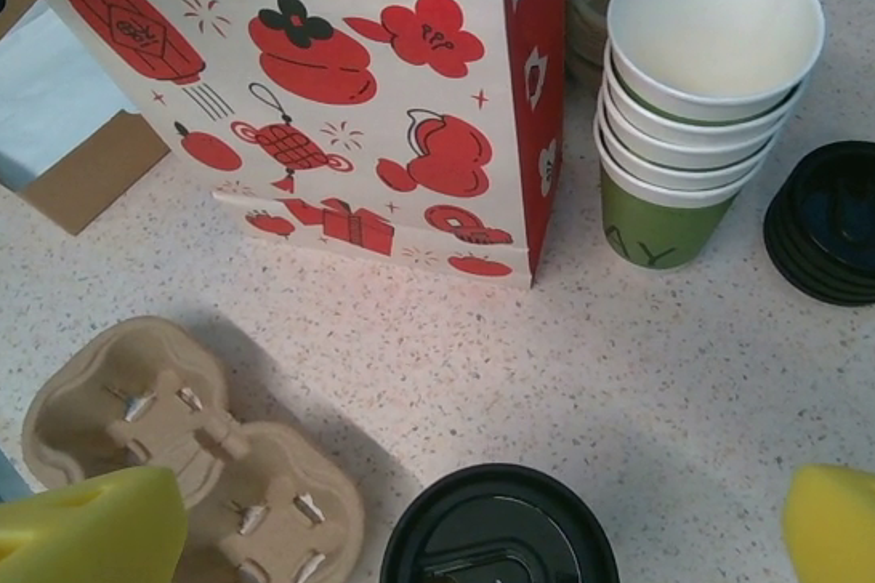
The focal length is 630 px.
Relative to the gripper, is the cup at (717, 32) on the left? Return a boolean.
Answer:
false
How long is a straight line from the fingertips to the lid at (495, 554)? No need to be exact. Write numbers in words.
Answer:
one hundred fifty-one millimetres
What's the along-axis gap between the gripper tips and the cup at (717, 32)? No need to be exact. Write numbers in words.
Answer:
two hundred forty-nine millimetres
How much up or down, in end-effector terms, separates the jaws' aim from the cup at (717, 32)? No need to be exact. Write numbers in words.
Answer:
forty millimetres up
